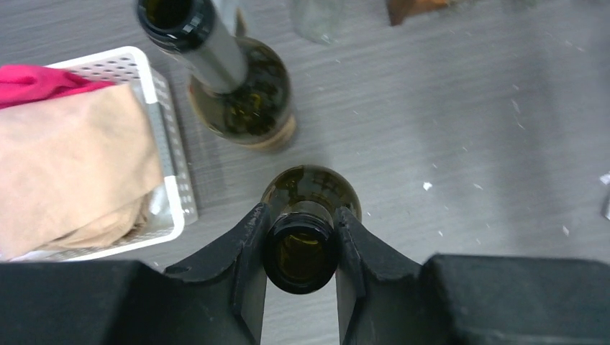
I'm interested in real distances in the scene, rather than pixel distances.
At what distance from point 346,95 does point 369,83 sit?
0.110 feet

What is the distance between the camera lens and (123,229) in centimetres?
34.5

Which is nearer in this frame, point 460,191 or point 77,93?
point 77,93

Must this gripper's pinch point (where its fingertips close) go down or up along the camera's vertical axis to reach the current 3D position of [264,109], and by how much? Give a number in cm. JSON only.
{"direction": "up", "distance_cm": 6.2}

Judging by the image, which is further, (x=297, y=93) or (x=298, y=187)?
(x=297, y=93)

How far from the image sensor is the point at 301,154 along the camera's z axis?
403 mm

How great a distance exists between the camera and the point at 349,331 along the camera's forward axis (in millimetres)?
88

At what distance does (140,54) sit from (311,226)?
0.31 m

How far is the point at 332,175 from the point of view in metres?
0.22

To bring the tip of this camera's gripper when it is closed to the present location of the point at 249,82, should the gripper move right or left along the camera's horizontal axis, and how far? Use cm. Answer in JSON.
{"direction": "left", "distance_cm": 3.1}

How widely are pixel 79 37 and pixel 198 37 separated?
414mm

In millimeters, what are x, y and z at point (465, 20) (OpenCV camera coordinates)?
(208, -201, 401)

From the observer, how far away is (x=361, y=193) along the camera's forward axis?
0.40 metres

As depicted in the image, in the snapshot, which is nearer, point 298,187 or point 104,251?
point 298,187

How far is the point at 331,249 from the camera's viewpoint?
0.12m

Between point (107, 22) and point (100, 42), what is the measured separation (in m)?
0.03

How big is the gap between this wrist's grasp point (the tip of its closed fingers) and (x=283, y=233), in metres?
0.04

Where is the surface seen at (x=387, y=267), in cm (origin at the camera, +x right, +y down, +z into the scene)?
(2.0, 2.3, 7.5)

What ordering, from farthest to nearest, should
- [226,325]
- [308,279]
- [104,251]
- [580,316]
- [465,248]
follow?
[465,248]
[104,251]
[308,279]
[226,325]
[580,316]

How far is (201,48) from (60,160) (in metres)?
0.28

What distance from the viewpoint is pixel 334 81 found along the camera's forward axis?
0.40 metres

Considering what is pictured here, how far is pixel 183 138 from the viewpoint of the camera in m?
0.41

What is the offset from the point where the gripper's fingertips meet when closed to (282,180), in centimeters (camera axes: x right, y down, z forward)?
(-1.3, -1.4, 6.1)

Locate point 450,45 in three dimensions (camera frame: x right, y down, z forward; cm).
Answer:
(18.9, -16.8, 40.1)

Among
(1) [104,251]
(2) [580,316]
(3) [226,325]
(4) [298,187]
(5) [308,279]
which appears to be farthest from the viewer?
(1) [104,251]

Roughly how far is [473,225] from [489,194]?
1.76 inches

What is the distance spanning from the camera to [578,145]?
0.40 m
